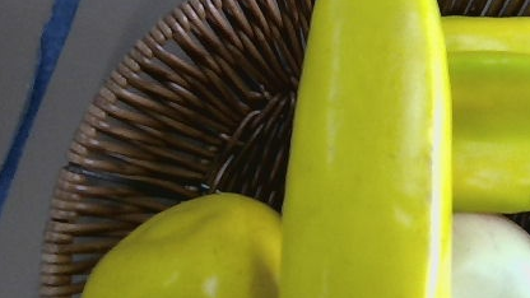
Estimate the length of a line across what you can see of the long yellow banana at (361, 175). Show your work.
Physical span ~ 3.6 cm
Endpoints: (288, 174), (450, 177)
Apparent span = sqrt((450 - 288)**2 + (177 - 174)**2) = 162 px
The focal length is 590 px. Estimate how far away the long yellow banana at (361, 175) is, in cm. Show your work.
Distance from the camera = focal length * physical span / apparent span = 590 * 3.6 / 162 = 13.1 cm
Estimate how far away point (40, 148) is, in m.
0.234
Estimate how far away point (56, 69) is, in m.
0.235
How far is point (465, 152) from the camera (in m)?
0.177
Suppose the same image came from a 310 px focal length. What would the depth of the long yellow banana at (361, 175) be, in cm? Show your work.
Distance from the camera = focal length * physical span / apparent span = 310 * 3.6 / 162 = 6.9 cm
